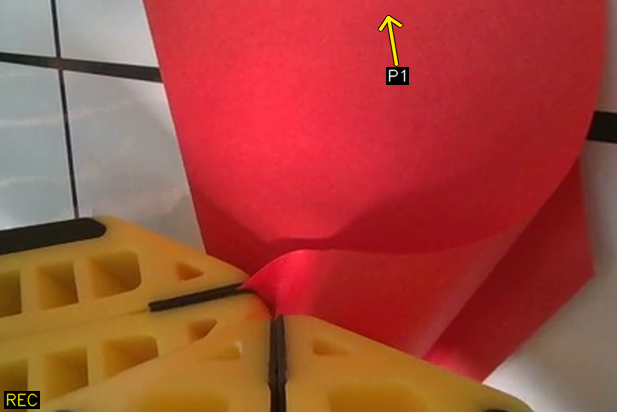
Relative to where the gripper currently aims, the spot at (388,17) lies 1.8 cm right and 4.5 cm up.
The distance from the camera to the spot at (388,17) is 9.7 cm.
